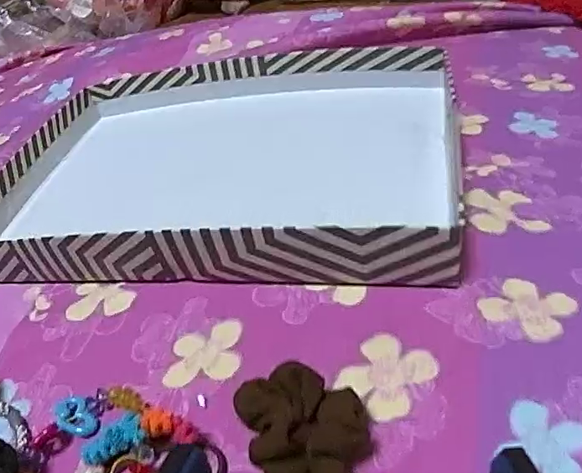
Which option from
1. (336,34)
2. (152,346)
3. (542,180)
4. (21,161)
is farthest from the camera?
(336,34)

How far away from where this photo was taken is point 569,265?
228 millimetres

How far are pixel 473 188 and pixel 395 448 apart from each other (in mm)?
170

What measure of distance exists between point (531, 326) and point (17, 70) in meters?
0.91

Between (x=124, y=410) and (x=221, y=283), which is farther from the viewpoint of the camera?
(x=221, y=283)

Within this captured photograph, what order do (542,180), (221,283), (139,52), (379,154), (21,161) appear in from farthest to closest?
(139,52) > (21,161) > (379,154) > (542,180) > (221,283)

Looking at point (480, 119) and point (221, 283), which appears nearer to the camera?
point (221, 283)

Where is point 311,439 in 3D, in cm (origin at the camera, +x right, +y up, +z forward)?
(0.6, -6.8, 16.4)

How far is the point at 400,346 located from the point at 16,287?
244mm

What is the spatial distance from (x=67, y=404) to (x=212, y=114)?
0.901 ft

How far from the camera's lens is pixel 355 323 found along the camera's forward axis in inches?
8.88

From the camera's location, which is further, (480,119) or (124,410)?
(480,119)

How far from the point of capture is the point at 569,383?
7.03 inches

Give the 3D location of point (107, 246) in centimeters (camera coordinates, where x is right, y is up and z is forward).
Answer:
(-9.6, -0.3, 25.6)

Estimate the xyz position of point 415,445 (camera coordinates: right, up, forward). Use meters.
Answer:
(0.046, -0.077, 0.174)

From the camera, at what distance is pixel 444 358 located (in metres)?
0.20

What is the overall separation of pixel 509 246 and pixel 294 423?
0.491 feet

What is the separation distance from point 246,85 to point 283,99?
37 mm

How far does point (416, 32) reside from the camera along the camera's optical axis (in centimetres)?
49.0

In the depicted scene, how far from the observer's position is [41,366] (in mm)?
242

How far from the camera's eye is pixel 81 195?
0.36 m

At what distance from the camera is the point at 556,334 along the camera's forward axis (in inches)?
7.83

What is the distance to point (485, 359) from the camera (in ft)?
0.65
